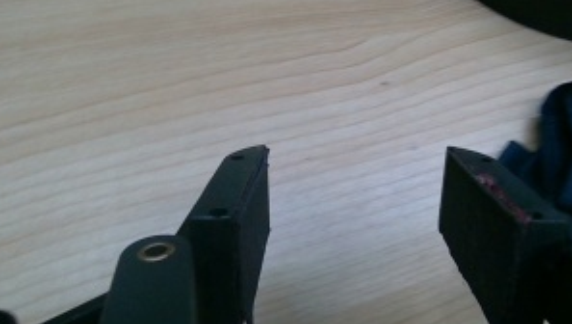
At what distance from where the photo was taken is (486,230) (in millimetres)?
77

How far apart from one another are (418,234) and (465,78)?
73 millimetres

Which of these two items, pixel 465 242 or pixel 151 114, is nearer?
pixel 465 242

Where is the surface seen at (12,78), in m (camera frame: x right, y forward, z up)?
(-0.104, 0.165, 0.032)

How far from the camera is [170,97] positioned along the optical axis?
0.525 ft

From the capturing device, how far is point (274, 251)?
129 millimetres

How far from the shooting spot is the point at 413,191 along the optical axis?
0.138 m

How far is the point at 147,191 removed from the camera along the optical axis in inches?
5.50

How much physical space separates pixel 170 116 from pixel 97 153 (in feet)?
0.090

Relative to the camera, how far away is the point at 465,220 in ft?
0.281

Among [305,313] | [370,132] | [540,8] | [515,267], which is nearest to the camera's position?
[515,267]

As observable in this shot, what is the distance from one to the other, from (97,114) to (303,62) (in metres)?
0.080

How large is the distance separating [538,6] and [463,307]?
13.4 centimetres

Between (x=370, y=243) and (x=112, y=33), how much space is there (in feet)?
0.443

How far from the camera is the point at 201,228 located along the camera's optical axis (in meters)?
0.073

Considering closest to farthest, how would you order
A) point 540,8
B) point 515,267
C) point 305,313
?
point 515,267 → point 305,313 → point 540,8

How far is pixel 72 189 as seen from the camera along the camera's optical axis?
0.460ft

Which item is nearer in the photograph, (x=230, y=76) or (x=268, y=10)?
(x=230, y=76)

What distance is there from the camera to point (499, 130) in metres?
0.151

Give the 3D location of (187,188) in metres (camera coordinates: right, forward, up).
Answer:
(-0.032, 0.140, -0.008)

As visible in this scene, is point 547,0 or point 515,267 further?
point 547,0

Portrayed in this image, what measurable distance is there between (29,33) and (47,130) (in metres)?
0.053

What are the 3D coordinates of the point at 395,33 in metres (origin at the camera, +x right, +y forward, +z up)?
(0.048, 0.178, 0.056)
